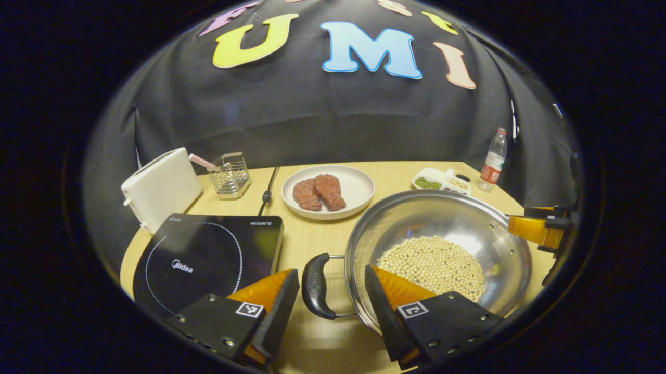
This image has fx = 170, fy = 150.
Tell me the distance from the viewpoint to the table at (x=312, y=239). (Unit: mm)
277mm
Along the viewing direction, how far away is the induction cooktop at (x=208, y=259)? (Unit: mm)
161mm
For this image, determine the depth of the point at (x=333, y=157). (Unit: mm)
591mm
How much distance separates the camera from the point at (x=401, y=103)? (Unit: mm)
460mm
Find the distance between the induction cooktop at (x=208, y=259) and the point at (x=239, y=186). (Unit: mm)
270mm
